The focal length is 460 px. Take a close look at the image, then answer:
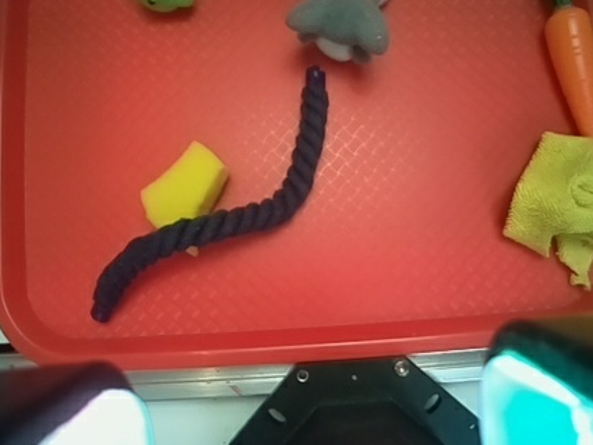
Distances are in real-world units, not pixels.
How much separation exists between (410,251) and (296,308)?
0.08 metres

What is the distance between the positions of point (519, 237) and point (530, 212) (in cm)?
1.8

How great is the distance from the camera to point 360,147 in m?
0.30

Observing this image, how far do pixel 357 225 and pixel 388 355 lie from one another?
0.272 feet

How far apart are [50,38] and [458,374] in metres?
0.36

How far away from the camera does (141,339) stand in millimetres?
293

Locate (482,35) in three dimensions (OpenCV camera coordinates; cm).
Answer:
(12.6, -12.8, 30.5)

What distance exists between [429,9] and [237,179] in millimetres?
175

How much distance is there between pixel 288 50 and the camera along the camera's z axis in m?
0.31

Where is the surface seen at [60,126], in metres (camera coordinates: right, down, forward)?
(-0.160, -0.065, 0.314)

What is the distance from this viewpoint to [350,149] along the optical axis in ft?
0.99

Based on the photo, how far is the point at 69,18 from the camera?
322mm

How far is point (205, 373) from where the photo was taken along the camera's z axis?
0.972 ft

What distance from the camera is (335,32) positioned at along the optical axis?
270 millimetres

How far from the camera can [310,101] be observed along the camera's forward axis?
0.30 m

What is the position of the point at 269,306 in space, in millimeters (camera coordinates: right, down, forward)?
(-17, 53, 294)

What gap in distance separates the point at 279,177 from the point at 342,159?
1.68 inches

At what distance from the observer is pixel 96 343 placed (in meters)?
0.29
